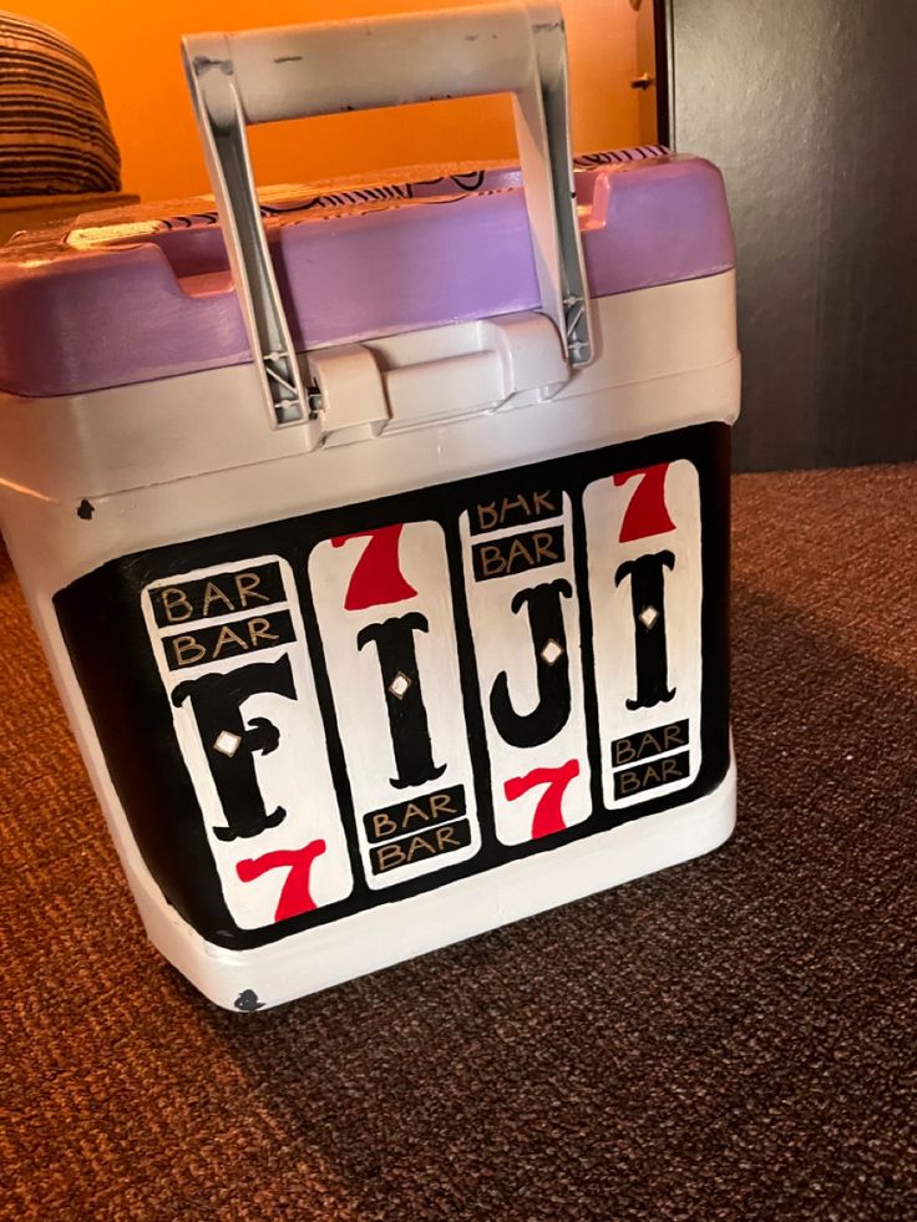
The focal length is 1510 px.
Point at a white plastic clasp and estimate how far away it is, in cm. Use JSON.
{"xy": [436, 375], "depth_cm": 88.3}
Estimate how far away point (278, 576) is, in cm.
90.5
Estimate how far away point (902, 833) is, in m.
1.072
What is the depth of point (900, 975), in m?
0.956
